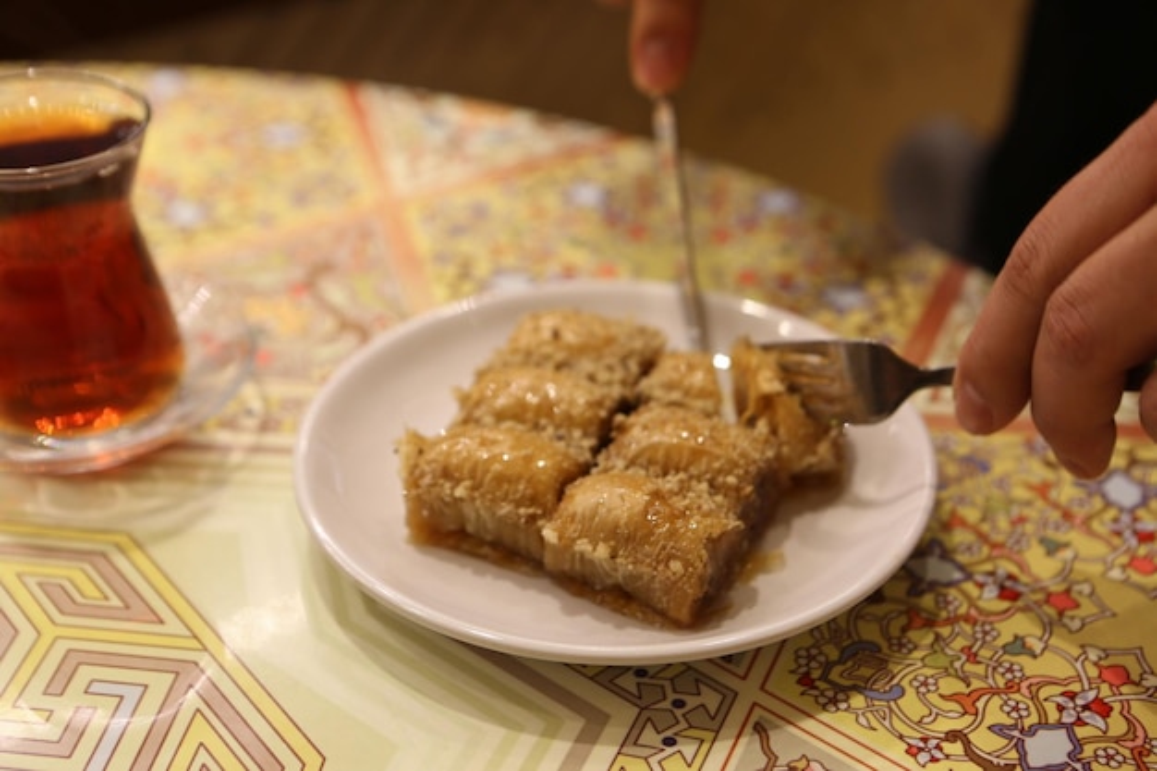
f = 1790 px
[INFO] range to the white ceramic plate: 0.499 metres.
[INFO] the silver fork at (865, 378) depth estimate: 0.534 metres.
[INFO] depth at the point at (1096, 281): 0.453 metres.
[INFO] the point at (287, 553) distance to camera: 0.530 metres.
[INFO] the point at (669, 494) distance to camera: 0.504 metres.
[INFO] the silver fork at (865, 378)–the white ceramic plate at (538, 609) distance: 0.121 metres.
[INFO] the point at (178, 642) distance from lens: 0.499 metres.
